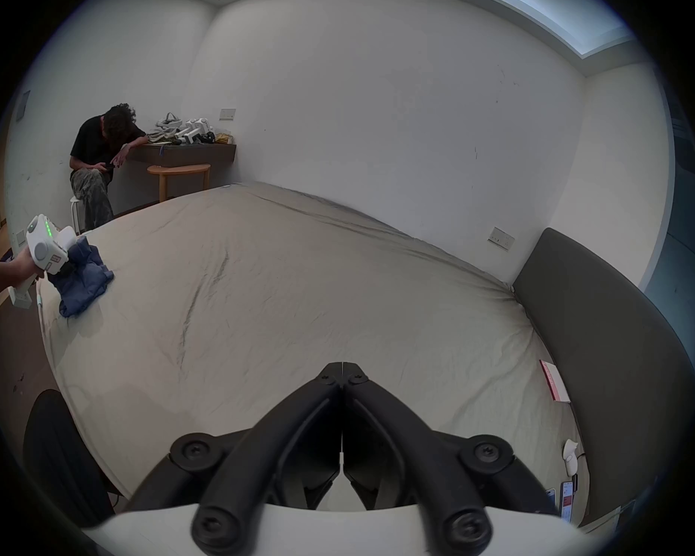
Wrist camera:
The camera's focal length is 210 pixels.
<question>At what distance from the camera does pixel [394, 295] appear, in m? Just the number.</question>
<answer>0.675</answer>
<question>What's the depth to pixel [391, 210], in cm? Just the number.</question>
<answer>125.7</answer>
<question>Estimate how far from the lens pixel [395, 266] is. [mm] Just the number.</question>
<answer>852</answer>
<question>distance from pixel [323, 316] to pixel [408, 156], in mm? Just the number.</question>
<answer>1073</answer>
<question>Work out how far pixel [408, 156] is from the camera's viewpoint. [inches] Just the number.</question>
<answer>42.4</answer>
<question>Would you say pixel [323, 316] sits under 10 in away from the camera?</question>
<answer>no</answer>
